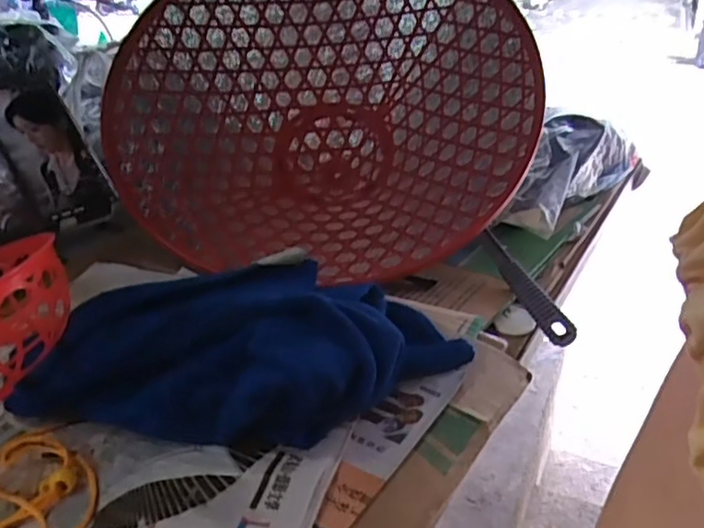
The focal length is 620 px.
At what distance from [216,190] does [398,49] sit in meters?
0.264

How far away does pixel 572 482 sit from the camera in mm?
1900

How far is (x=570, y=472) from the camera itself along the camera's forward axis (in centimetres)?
193.8

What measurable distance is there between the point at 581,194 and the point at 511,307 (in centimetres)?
27.6

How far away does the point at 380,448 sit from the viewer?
0.363 metres

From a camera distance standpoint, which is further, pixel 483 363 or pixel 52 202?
pixel 52 202

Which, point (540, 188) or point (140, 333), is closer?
point (140, 333)

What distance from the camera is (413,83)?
0.702 meters

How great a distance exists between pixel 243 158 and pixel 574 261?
0.378 metres

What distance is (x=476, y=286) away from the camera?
0.570 metres

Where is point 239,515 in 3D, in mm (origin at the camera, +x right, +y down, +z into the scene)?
(-57, 128, 316)

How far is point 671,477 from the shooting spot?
0.203 m

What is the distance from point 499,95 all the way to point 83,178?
0.421 meters

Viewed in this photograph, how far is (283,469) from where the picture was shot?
33.8 centimetres

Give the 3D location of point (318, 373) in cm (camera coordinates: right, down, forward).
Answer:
(-1.8, 6.0, 33.8)

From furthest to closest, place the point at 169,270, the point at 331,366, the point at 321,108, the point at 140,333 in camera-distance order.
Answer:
the point at 321,108 → the point at 169,270 → the point at 140,333 → the point at 331,366

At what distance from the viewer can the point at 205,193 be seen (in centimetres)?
63.2

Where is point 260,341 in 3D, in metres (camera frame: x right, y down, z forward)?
(-0.051, 0.044, 0.353)

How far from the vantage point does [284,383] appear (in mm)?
329

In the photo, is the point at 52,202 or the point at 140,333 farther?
the point at 52,202

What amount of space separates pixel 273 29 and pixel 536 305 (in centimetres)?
42.9

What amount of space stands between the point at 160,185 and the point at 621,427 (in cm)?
214.5

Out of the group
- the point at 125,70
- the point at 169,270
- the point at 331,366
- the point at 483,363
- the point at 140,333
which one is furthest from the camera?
the point at 125,70
